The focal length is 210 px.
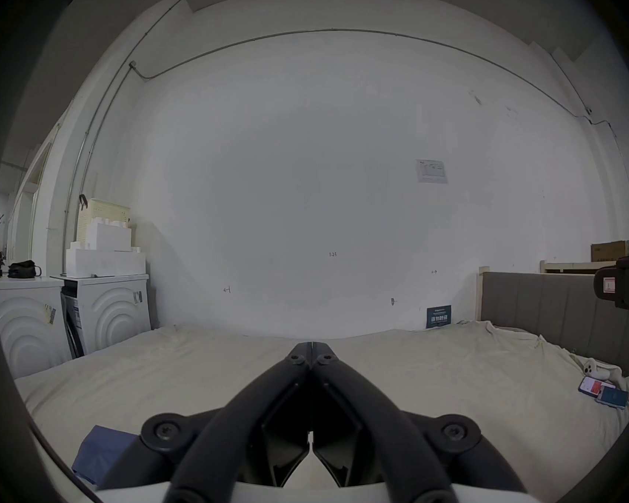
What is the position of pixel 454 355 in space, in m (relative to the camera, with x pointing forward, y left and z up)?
(0.660, -0.570, -0.420)

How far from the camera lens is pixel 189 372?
60.5cm

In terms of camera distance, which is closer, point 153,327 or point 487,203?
point 487,203

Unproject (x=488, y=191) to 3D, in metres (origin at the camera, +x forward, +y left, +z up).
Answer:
(1.117, -1.237, 0.425)

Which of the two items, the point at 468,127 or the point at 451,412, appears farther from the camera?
the point at 468,127

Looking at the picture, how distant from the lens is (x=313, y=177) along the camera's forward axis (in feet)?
3.958

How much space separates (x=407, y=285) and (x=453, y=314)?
0.390 m

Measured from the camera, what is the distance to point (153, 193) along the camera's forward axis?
1288 millimetres

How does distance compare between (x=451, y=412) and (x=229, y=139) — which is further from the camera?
(x=229, y=139)

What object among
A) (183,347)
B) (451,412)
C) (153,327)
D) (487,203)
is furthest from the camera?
(153,327)

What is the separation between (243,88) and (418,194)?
1545 mm

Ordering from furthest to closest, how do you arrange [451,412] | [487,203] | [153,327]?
[153,327], [487,203], [451,412]

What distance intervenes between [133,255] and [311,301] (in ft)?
4.000

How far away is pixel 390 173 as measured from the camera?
117.7 centimetres

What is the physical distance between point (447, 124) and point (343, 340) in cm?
163.0

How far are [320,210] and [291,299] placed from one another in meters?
0.541

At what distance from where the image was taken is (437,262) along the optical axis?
3.708 ft

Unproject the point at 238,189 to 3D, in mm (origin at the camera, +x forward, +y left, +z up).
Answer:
(1233, 481, 395)

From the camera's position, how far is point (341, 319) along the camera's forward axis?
1.143 metres

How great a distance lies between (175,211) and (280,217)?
2.608ft

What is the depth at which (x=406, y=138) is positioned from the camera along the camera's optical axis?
46.42 inches

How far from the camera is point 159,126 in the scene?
1329 mm

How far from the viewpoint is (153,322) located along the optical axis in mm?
1222
